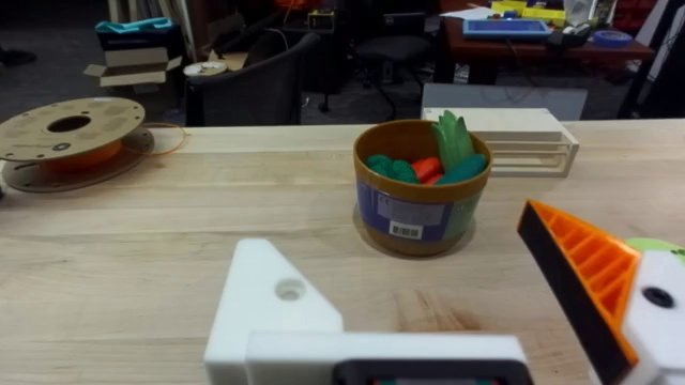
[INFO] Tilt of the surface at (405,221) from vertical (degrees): 4
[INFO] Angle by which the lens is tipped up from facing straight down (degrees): 54
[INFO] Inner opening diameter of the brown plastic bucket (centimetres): 13
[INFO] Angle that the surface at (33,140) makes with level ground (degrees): 1
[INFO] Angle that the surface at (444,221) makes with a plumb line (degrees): 5
